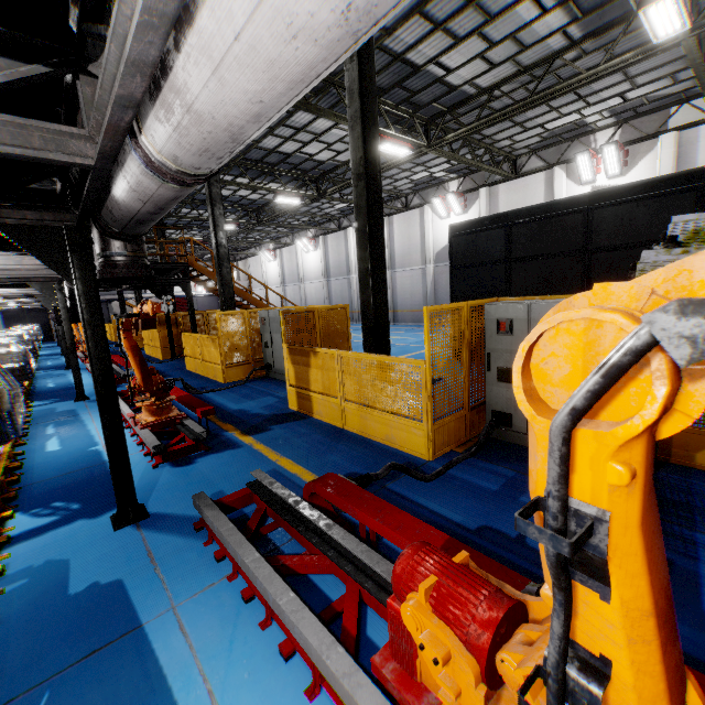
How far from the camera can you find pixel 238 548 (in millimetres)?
3062

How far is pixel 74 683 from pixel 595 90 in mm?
19089

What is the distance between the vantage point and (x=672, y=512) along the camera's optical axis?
369cm

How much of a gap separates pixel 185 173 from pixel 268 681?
325cm

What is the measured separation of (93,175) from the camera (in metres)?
2.38

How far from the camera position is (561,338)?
35.4 inches

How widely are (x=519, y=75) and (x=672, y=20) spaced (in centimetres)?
452

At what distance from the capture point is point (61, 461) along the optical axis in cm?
612

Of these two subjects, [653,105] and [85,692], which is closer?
[85,692]

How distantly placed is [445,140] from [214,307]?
4737 cm

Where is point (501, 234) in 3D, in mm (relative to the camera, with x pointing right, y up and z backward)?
(4400, 3491, -10391)

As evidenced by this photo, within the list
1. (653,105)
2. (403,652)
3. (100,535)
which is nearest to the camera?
(403,652)

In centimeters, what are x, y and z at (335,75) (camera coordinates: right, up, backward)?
(-53, 855, -1088)

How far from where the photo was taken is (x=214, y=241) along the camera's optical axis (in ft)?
40.8

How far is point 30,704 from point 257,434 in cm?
446

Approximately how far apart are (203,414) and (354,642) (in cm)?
489

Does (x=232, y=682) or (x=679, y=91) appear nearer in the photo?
(x=232, y=682)

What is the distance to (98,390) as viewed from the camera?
12.8 ft

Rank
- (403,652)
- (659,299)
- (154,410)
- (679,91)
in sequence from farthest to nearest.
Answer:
(679,91)
(154,410)
(403,652)
(659,299)

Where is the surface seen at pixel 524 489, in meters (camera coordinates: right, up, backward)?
(2.10, -1.67, -4.29)

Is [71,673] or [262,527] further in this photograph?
[262,527]

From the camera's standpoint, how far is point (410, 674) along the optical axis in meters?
1.95

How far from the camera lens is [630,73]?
11.9m
